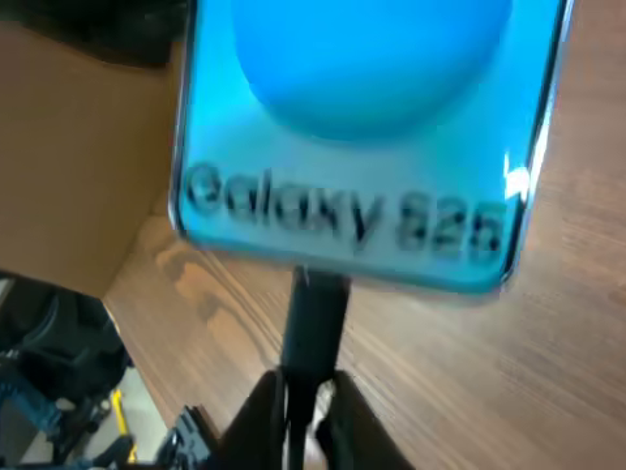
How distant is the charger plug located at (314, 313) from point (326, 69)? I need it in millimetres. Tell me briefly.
The estimated distance from the charger plug located at (314, 313) to point (326, 69) is 49 mm.
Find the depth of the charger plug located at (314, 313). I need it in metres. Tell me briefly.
The distance between the lens and the charger plug located at (314, 313) is 0.089 m.
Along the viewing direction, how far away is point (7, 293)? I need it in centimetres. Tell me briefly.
From the viewpoint of this photo, point (7, 293) is 154.2 cm away.
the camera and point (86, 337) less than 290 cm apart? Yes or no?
yes
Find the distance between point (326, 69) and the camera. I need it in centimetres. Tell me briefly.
Looking through the camera, point (326, 69) is about 8.0 cm away.
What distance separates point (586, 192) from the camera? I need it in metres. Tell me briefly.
Looking through the camera, point (586, 192) is about 0.353 m away.
